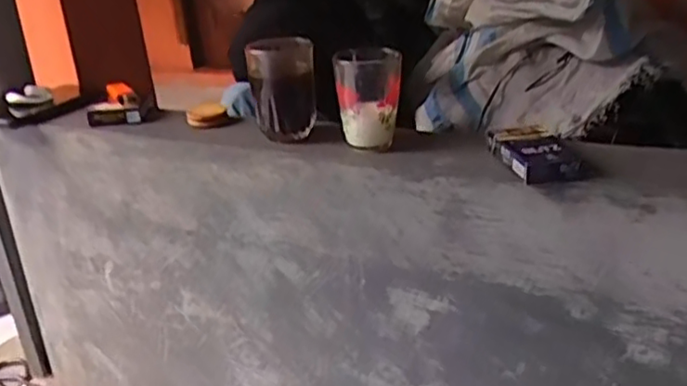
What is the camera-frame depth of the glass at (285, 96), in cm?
72.3
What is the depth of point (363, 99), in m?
0.664
